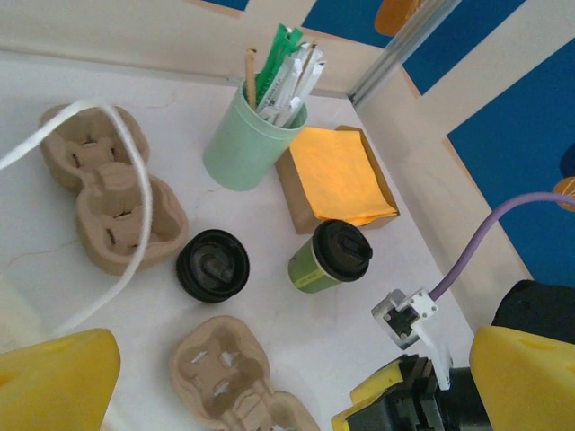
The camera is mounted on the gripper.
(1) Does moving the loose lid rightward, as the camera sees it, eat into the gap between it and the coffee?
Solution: Yes.
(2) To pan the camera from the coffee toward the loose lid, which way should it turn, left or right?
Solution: Left.
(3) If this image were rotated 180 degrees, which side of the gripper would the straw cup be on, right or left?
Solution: Right.
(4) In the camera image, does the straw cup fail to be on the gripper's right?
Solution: Yes.
